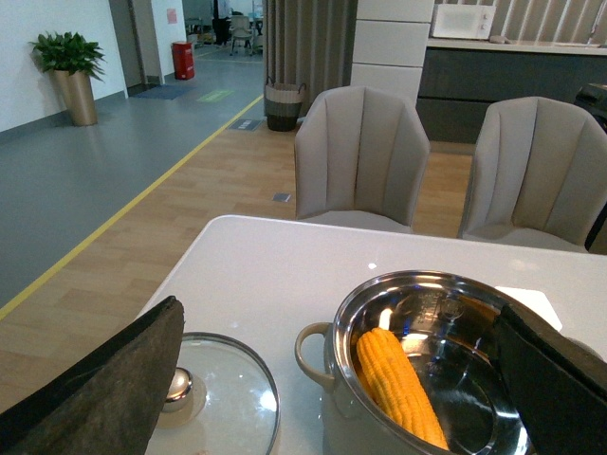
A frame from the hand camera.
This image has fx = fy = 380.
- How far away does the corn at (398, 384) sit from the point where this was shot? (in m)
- 0.37 meters.
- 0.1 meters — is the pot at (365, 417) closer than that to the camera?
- No.
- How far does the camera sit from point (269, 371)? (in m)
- 0.50 meters.
